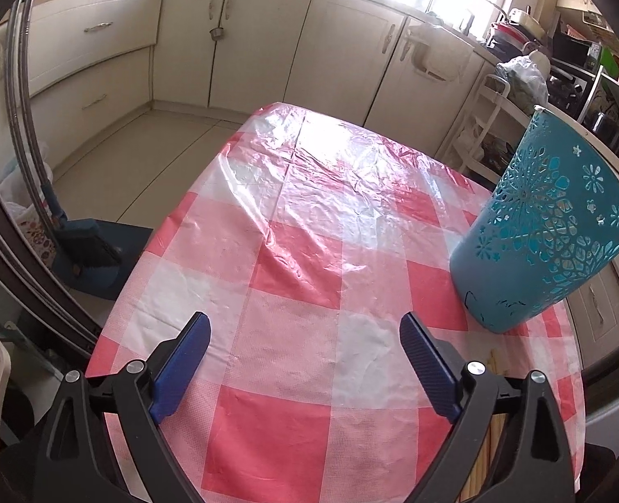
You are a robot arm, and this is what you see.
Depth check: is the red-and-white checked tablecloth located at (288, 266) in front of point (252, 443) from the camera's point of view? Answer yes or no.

No

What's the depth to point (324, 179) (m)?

~0.224 meters

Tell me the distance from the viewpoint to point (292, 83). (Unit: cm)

~89.7 centimeters

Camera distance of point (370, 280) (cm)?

~16.8 centimeters

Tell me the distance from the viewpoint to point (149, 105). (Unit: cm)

~99.4 centimeters

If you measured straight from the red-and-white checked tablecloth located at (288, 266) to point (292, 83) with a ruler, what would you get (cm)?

~103.6 centimeters

